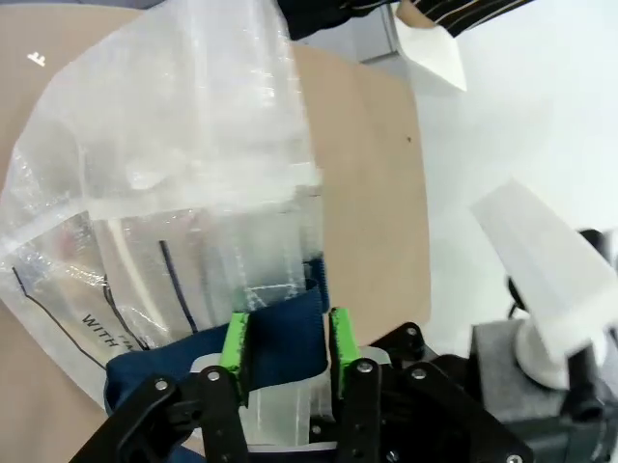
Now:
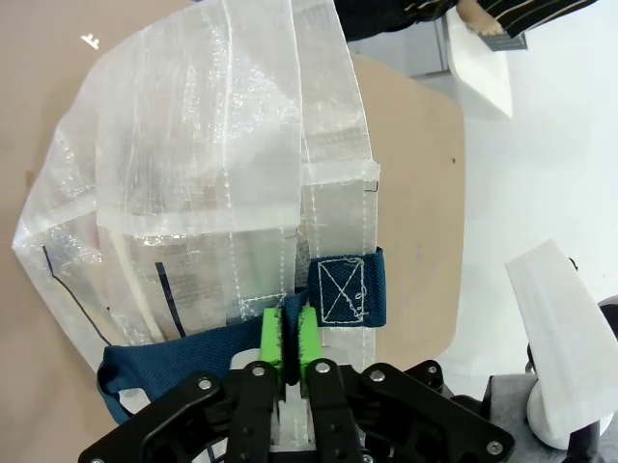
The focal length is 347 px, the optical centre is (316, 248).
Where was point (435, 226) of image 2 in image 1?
[396, 205]
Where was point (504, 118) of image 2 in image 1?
[458, 93]
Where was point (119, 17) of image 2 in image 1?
[64, 32]
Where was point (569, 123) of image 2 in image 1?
[522, 92]
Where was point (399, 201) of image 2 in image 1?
[357, 183]
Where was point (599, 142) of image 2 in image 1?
[554, 107]
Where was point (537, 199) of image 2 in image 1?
[497, 169]
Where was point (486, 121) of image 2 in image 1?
[439, 97]
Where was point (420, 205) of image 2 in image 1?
[380, 186]
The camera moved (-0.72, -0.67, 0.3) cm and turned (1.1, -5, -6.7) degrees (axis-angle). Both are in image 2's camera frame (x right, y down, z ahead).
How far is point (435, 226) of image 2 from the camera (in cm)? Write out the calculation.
In image 1: (396, 205)
Lens distortion: small
Corrected for the turn = (396, 205) rotated by (-1.1, 5, 6.7) degrees = (433, 222)
Shift in y = 222 − 226 = -4 px, too small to triangulate
Depth ≈ 67.7 cm
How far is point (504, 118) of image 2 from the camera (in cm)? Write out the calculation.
In image 1: (458, 93)
Lens distortion: too large to triangulate
Depth ≈ 114.1 cm
